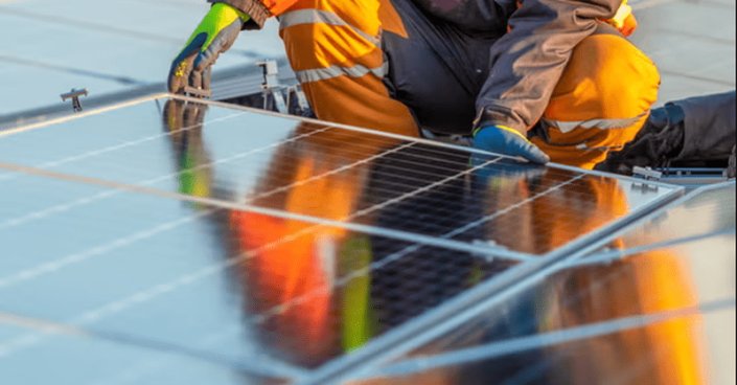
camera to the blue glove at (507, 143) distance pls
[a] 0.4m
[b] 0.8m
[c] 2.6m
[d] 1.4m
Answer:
[c] 2.6m
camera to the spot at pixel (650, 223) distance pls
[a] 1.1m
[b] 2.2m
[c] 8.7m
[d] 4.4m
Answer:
[b] 2.2m
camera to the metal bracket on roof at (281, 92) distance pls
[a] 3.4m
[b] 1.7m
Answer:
[a] 3.4m
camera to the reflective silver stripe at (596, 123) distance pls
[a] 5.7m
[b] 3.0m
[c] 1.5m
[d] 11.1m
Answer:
[b] 3.0m
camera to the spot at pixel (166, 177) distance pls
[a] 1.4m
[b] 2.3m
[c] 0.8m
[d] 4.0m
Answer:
[b] 2.3m
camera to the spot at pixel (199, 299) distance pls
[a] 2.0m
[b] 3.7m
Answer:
[a] 2.0m
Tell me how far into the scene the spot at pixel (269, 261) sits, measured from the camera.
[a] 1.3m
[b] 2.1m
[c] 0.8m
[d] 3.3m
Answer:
[b] 2.1m
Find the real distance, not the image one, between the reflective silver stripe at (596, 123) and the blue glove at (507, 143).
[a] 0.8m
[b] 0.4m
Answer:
[b] 0.4m
